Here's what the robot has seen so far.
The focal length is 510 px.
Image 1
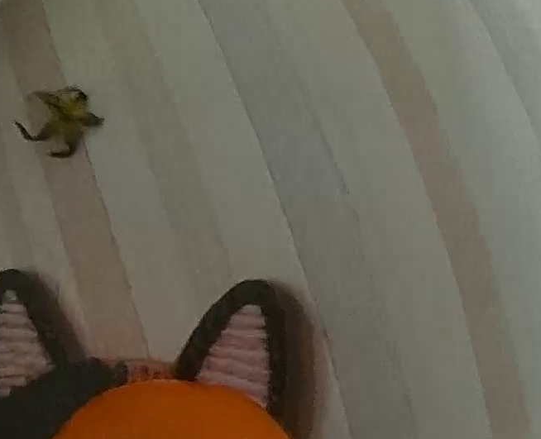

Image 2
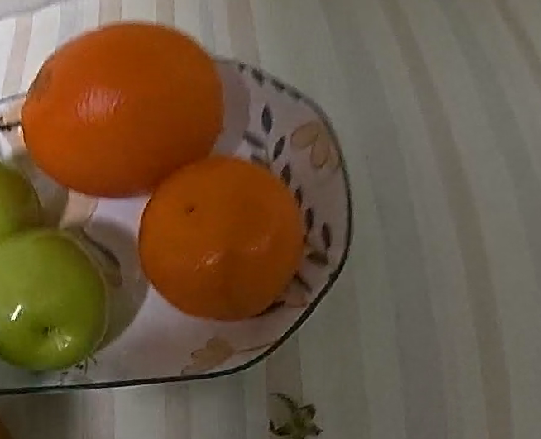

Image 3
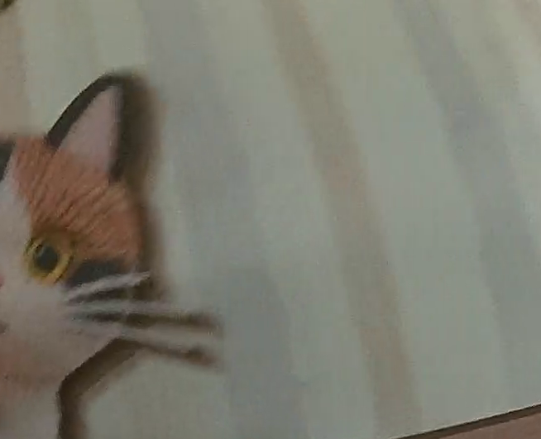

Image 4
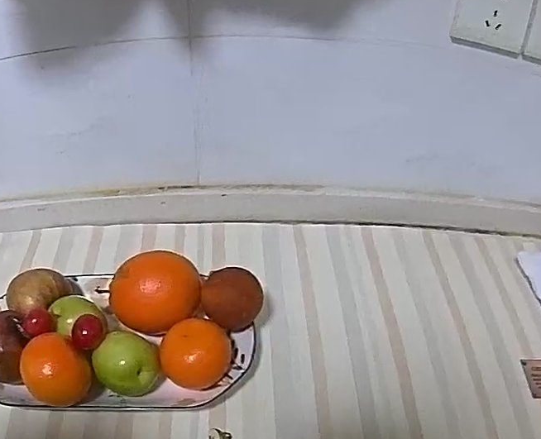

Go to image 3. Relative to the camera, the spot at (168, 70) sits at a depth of 0.17 metres.
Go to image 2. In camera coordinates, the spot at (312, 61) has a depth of 0.28 metres.
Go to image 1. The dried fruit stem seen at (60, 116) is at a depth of 0.13 metres.
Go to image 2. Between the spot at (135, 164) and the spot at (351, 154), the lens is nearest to the spot at (135, 164).
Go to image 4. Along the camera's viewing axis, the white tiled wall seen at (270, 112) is 0.55 metres out.
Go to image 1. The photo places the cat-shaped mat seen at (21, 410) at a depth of 0.12 metres.
